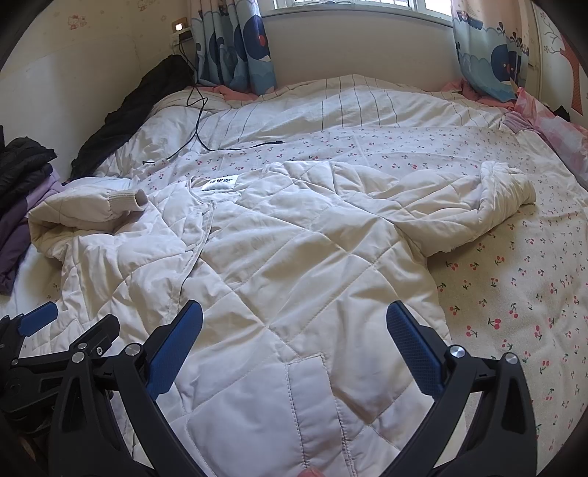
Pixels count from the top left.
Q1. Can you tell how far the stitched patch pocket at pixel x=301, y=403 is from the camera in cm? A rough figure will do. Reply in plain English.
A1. That's 12 cm.

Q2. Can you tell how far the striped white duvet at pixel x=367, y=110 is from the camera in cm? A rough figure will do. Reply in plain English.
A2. That's 55 cm.

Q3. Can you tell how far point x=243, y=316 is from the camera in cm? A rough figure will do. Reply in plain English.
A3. That's 19 cm.

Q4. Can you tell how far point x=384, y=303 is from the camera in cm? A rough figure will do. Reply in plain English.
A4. That's 17 cm.

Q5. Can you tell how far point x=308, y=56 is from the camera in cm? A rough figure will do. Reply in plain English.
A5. That's 74 cm.

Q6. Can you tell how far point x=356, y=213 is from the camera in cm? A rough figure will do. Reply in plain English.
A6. That's 24 cm.

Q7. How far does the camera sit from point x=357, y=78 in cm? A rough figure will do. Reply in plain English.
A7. Roughly 72 cm.

